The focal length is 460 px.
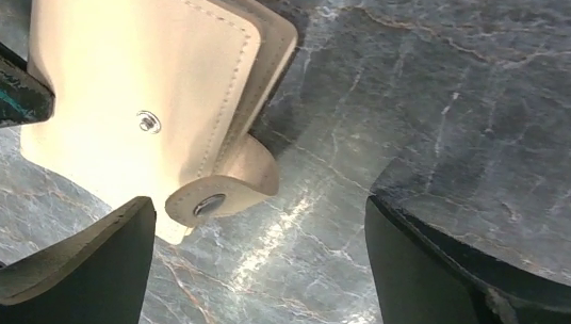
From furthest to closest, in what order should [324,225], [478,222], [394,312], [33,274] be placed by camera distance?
[324,225] > [478,222] > [394,312] > [33,274]

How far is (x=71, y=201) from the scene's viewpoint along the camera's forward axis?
0.682 feet

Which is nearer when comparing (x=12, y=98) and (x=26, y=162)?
(x=12, y=98)

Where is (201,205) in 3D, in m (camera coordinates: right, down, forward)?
(-0.027, 0.014, 0.148)

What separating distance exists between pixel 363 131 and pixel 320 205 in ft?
0.11

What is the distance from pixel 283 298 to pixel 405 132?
0.10 meters

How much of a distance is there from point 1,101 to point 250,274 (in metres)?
0.12

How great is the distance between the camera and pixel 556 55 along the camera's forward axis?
0.11 meters

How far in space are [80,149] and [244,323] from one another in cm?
11.0

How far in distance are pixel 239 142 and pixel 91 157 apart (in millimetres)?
63

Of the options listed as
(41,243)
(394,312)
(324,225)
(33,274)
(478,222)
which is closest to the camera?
(33,274)

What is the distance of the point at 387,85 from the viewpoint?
0.13 metres

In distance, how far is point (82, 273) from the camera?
0.287 feet

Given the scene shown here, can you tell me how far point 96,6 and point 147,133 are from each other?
4.3 centimetres

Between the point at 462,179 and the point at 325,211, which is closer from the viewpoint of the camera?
the point at 462,179

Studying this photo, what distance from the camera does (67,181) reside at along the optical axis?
201 mm

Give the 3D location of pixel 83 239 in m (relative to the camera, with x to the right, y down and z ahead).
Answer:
(-0.045, 0.017, 0.102)

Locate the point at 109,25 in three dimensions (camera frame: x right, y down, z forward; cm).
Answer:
(-5.0, -3.9, 12.8)

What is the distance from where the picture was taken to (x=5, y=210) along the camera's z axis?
231 millimetres

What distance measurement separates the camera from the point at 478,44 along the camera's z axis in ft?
0.38

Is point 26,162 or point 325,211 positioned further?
point 26,162

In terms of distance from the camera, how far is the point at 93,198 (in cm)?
20.1

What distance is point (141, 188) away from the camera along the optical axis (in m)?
0.17
